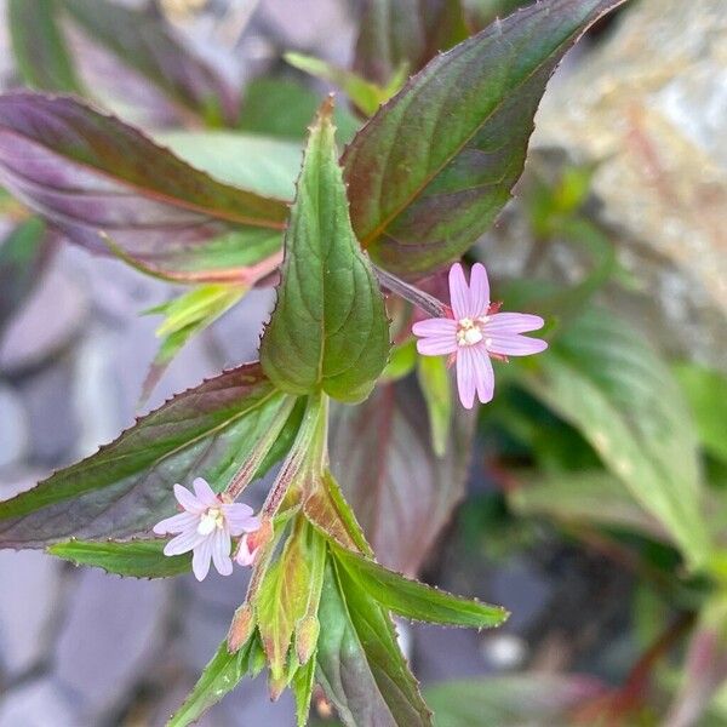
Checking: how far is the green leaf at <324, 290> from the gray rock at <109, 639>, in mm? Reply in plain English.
Close to 147 mm.

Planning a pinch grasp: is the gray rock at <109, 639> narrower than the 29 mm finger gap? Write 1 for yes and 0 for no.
1

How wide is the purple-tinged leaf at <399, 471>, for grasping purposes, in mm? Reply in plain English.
Something like 15 mm.

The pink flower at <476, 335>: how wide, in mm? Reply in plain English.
The pink flower at <476, 335>: about 11 mm.

